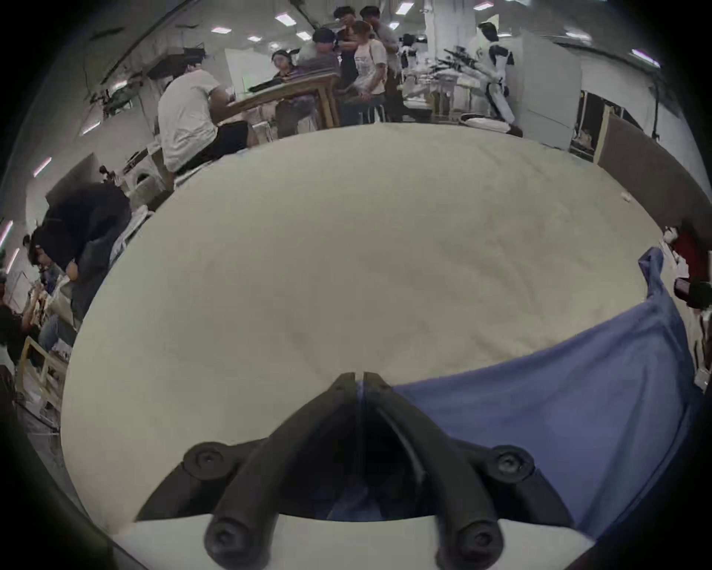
Can you tell how far the point at [190, 270] is from the camera? Tell me briefly.
It's roughly 23.1 cm from the lens.

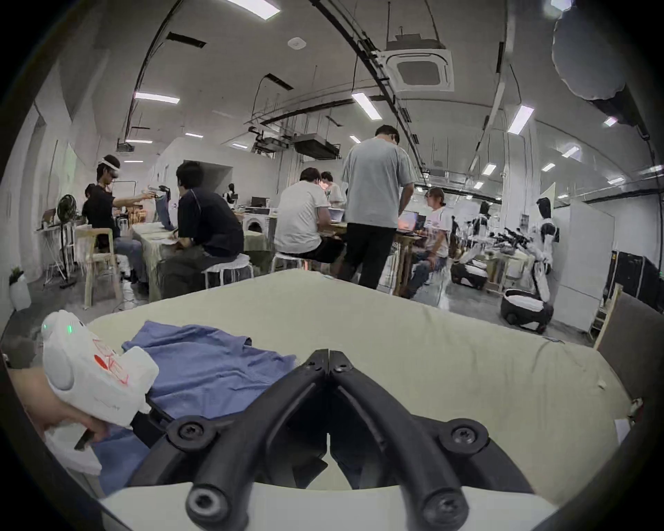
Can you tell how far the point at [261, 382] is from the camera? Tell me briefly.
It's roughly 35.1 cm from the lens.

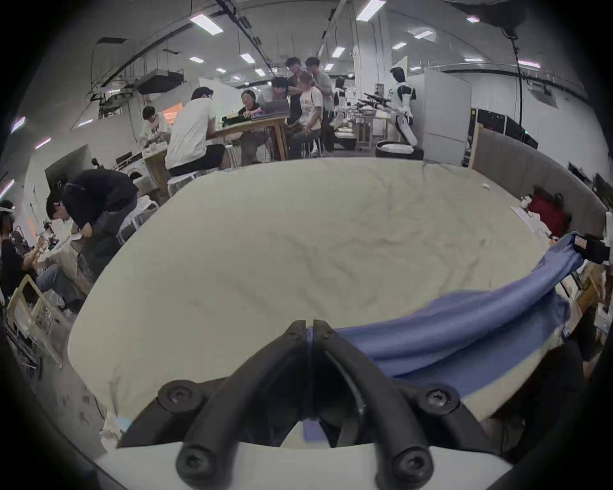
Can you tell how far the point at [293, 230] is from the camera? Tell me briefly.
It's roughly 42.7 cm from the lens.

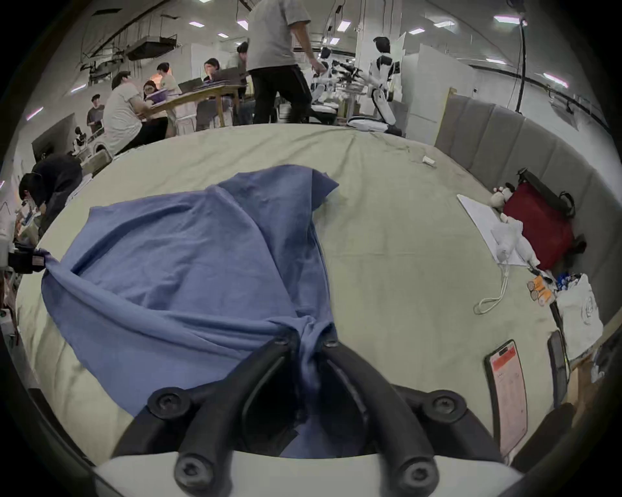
Can you tell how far the point at [299, 145] is from the camera? Tell me briefly.
It's roughly 48.3 cm from the lens.

